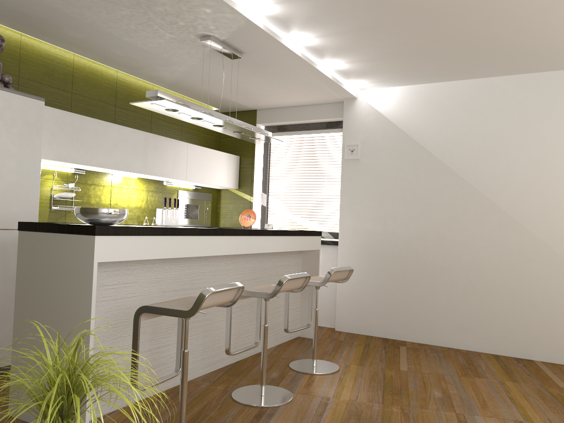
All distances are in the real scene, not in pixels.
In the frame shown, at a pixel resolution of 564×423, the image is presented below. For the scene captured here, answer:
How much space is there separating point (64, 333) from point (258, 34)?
2575mm

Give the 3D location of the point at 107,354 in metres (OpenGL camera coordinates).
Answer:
(-0.44, -0.36, -1.24)

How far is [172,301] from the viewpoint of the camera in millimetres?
2635

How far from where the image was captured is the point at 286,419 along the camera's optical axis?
296 centimetres

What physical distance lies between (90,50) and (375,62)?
262cm

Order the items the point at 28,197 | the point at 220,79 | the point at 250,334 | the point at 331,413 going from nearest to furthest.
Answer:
the point at 331,413 < the point at 28,197 < the point at 250,334 < the point at 220,79

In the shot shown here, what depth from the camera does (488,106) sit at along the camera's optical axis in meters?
4.91

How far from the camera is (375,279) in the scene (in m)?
5.39

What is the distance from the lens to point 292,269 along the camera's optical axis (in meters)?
5.05

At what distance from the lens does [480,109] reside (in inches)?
195

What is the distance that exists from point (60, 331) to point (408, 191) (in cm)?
375

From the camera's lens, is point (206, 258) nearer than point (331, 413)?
No

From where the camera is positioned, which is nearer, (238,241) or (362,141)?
(238,241)

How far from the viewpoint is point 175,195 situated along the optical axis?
584 centimetres

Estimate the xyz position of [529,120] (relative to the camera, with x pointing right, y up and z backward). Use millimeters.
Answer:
(2398, 877, -4730)

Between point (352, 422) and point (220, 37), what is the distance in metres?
3.00

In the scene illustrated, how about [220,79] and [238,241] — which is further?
[220,79]

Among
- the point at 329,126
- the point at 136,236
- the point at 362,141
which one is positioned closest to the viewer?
the point at 136,236

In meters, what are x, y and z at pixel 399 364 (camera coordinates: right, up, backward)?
(1.03, -1.34, -4.29)

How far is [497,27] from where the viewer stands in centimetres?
372

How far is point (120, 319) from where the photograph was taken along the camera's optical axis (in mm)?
3018

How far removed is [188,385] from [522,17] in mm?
3589

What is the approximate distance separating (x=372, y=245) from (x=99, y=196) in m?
2.92
